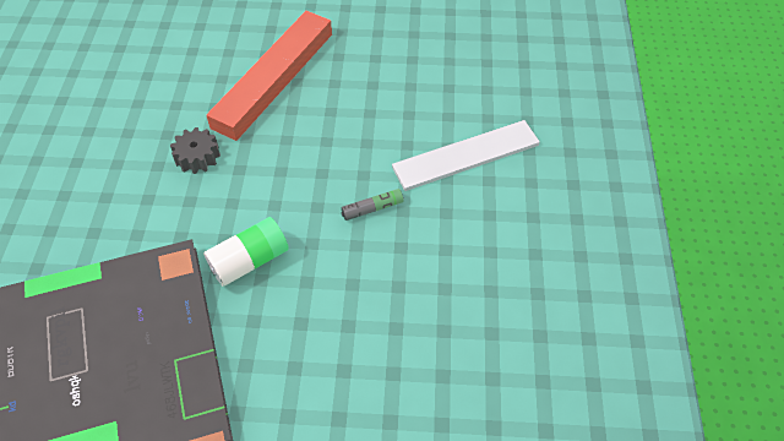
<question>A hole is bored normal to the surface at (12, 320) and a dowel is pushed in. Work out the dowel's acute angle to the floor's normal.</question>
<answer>approximately 0 degrees</answer>
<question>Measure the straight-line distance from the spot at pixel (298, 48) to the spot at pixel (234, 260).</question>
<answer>approximately 0.208 meters</answer>
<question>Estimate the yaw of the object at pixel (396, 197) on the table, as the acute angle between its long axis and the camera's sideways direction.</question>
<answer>approximately 22 degrees</answer>
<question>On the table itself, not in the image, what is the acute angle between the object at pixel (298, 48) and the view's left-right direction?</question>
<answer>approximately 60 degrees</answer>
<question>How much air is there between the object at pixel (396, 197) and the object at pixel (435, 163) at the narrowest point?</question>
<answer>approximately 0.005 meters</answer>
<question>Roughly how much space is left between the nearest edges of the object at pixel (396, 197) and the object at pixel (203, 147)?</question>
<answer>approximately 0.105 meters</answer>
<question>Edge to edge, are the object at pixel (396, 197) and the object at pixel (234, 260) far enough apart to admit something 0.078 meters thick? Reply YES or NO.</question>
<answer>NO</answer>
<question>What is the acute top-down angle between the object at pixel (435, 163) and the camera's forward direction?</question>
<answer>approximately 67 degrees</answer>
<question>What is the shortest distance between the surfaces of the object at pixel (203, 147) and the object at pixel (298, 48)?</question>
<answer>approximately 0.009 meters</answer>
